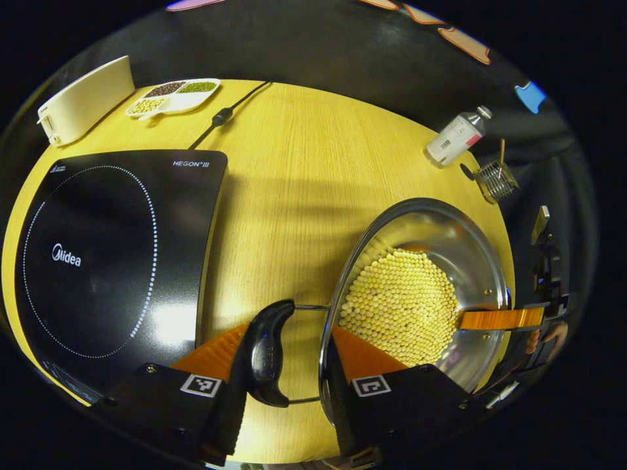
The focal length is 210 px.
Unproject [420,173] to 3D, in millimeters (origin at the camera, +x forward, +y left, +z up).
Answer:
(299, -180, 114)

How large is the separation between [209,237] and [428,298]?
22.2 centimetres

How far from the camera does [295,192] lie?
0.710ft

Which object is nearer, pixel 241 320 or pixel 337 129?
pixel 241 320

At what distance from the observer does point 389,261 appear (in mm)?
199

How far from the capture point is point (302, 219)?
0.206 m

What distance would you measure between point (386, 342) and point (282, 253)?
0.450 ft

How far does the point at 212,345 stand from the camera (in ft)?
0.300

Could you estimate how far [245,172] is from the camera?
8.28 inches

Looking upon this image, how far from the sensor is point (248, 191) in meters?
0.202

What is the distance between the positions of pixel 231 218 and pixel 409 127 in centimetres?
42.5

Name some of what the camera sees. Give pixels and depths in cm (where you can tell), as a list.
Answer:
- divided dish (173, 96)
- pot (425, 228): 18.9 cm
- wooden table (288, 177): 22.2 cm
- bottle (456, 137)
- induction cooktop (112, 262): 9.7 cm
- white container (85, 100)

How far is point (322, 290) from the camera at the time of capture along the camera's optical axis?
0.605ft

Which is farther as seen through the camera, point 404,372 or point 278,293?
point 278,293

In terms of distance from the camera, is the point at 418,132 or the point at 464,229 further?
the point at 418,132

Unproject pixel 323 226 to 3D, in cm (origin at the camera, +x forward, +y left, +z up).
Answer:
(21.0, -1.0, 1.0)

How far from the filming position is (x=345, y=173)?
0.815 feet

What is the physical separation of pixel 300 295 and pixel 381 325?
8.2cm
